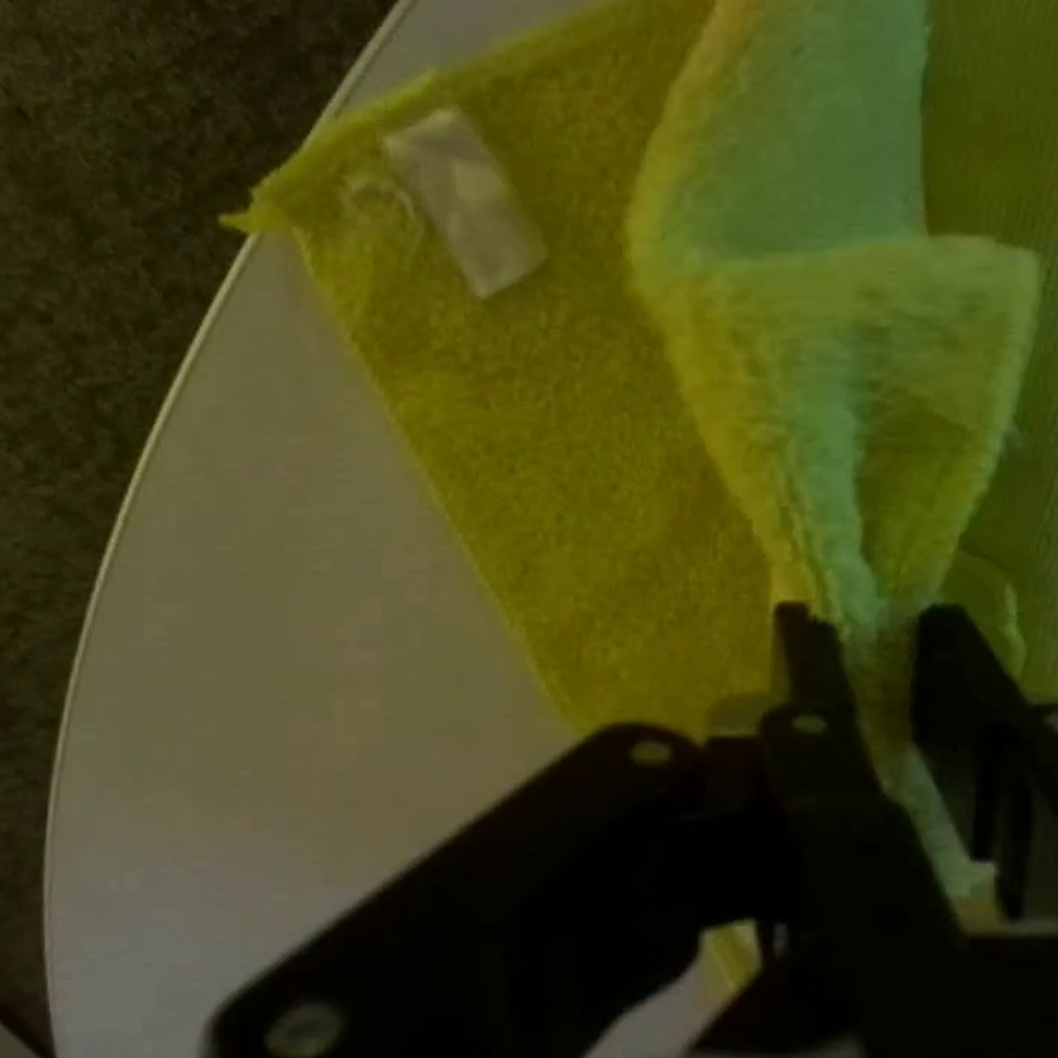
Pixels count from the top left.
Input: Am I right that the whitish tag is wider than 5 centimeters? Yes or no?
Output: No.
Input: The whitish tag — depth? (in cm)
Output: 23.0 centimeters.
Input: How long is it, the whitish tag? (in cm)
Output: 3.8 centimeters.
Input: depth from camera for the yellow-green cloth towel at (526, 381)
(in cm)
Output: 25.5 centimeters.
